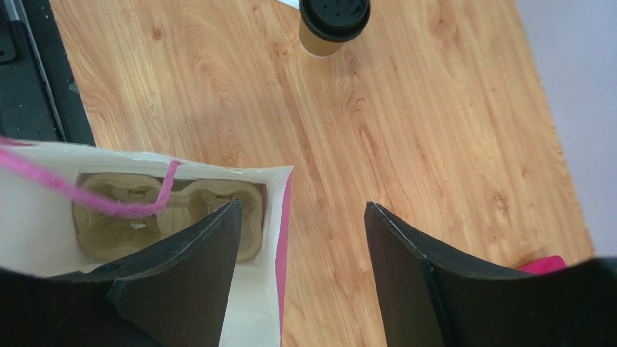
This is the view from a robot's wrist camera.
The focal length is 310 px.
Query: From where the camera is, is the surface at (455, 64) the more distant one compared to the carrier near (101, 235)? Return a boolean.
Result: True
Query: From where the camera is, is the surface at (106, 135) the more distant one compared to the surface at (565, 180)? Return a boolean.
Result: False
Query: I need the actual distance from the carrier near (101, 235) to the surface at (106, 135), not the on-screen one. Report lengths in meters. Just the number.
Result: 0.130
